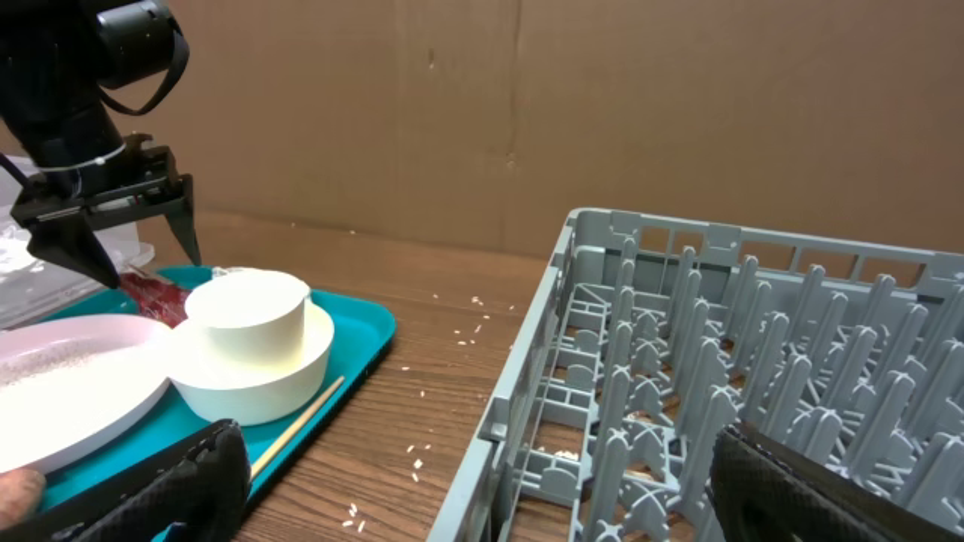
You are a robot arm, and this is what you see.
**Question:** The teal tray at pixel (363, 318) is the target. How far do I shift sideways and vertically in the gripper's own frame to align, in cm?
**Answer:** 11.3 centimeters to the left, 17.0 centimeters down

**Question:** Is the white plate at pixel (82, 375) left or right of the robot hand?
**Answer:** Left

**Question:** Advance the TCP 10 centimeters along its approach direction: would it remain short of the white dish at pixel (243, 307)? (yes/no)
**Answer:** Yes

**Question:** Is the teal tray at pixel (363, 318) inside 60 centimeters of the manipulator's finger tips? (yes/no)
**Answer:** Yes

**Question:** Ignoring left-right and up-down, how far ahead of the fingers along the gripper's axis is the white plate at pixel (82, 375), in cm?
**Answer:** 23.5 centimeters

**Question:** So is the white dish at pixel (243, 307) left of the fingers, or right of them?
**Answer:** Left

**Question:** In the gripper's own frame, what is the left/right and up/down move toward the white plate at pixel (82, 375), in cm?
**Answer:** 31.1 centimeters to the left, 16.1 centimeters down

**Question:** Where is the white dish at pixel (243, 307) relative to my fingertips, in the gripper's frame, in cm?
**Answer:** 15.8 centimeters to the left, 8.7 centimeters down, 21.1 centimeters forward

